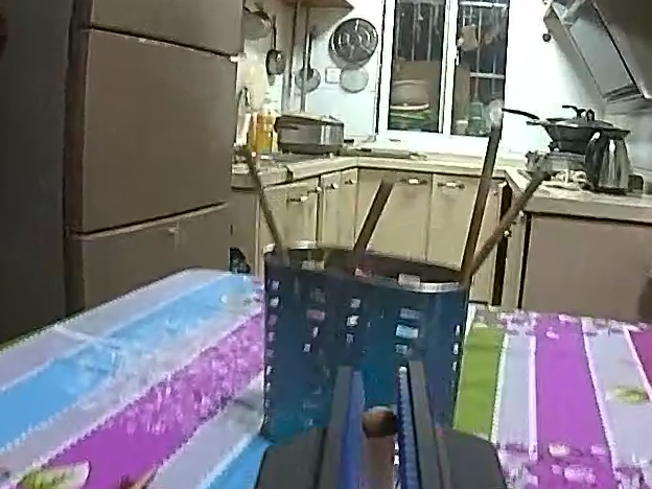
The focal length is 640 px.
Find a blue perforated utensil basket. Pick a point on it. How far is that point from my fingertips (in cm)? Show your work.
Where the fingertips would meet: at (386, 409), depth ≈ 12.9 cm
Blue perforated utensil basket: at (327, 317), depth ≈ 42.5 cm
Forward = object depth - fingertip depth = 42.5 - 12.9 = 29.6 cm
Right of the fingertips ≈ -3.7 cm
Down from the fingertips ≈ 2.0 cm
Distance = √(forward² + right² + down²) = √(29.6² + (-3.7)² + 2.0²) = 29.9 cm
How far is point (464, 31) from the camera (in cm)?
371.2
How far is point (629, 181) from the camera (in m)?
2.179
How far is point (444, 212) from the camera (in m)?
3.314
